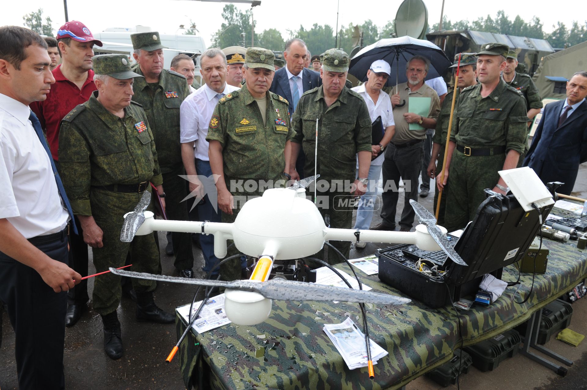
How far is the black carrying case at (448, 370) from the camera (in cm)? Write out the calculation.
Endpoints: (435, 382), (469, 355)
Real size ~ 28.6 cm
Size in pixels = sqrt((469 - 435)**2 + (382 - 355)**2) = 43 px
Focal length ~ 380 px
Distance from the camera = focal length * real size / size in pixels = 380 * 28.6 / 43 = 252.7 cm
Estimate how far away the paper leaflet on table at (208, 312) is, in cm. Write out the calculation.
Endpoints: (175, 310), (224, 294)
Real size ~ 25.8 cm
Size in pixels = sqrt((224 - 175)**2 + (310 - 294)**2) = 52 px
Distance from the camera = focal length * real size / size in pixels = 380 * 25.8 / 52 = 188.5 cm
